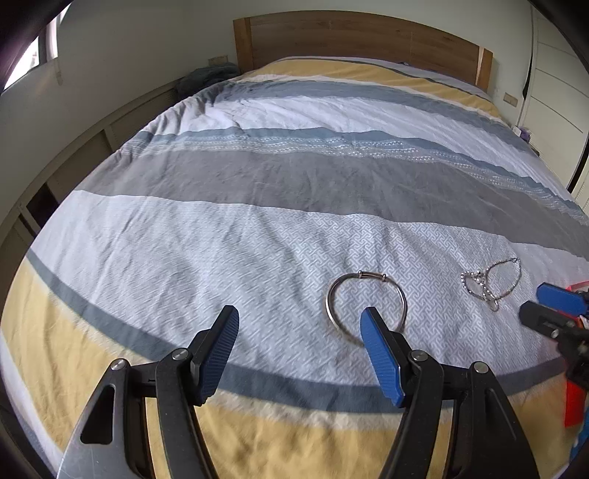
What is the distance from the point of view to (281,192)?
11.32 inches

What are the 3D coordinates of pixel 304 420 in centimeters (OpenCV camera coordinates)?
(0.4, 12.1, 12.9)

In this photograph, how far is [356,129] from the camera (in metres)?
0.42

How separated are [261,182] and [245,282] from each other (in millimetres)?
160

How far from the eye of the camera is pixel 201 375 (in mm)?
65

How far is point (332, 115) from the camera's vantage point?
18.67 inches

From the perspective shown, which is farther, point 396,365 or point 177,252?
point 177,252

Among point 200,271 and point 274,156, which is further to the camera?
point 274,156

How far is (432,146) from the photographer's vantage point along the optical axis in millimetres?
375

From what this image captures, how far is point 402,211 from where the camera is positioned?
0.26 meters

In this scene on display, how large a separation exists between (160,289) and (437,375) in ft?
0.76

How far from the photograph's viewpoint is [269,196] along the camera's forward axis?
0.928 feet

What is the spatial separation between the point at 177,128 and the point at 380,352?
2.217 ft

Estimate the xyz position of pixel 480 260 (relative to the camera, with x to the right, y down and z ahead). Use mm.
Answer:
(210, 11, 203)

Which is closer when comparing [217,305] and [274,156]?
[217,305]

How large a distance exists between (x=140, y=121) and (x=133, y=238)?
1345mm

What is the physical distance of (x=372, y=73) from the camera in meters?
0.85
